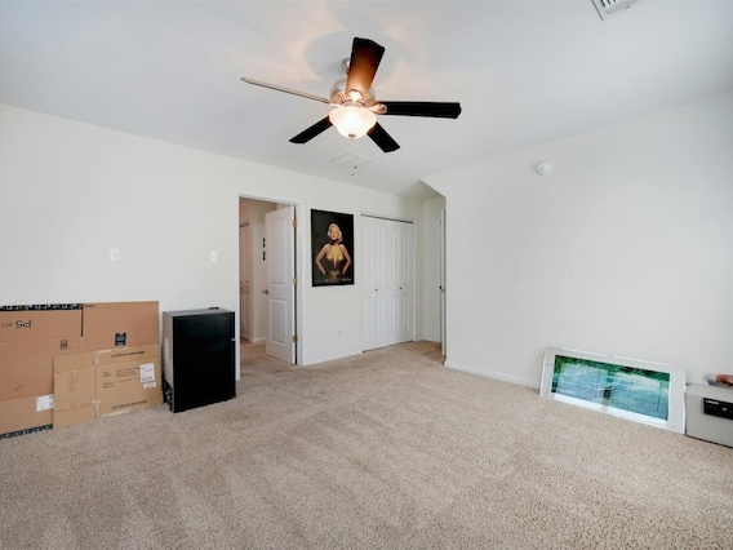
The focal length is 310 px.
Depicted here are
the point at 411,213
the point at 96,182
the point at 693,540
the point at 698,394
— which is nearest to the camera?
the point at 693,540

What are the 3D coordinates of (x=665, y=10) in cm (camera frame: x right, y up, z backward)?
(156, 138, -161)

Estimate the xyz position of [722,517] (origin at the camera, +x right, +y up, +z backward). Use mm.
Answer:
(1798, -1223, -1554)

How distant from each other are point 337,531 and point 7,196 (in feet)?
11.3

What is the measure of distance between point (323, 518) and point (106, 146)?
352 centimetres

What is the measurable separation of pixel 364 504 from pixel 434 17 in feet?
8.49

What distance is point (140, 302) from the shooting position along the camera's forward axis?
9.89ft

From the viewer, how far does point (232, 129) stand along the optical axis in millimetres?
2893

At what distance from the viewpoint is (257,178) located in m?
3.82

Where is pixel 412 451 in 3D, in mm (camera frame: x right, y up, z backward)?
(318, -1218, -2143)

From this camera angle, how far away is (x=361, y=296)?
4.92 m

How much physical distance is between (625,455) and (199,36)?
12.4ft

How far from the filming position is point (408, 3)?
5.08 ft

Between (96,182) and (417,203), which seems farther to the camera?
(417,203)

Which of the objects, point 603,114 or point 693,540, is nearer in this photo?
point 693,540

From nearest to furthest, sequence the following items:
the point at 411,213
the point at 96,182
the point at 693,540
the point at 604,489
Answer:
the point at 693,540 < the point at 604,489 < the point at 96,182 < the point at 411,213

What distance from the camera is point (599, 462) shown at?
2.02m

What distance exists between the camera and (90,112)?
8.59ft

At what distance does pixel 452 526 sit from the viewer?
151 cm

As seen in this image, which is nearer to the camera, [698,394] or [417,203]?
[698,394]

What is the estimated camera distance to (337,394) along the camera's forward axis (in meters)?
3.16

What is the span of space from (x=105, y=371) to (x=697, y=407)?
15.6ft

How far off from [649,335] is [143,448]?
417cm
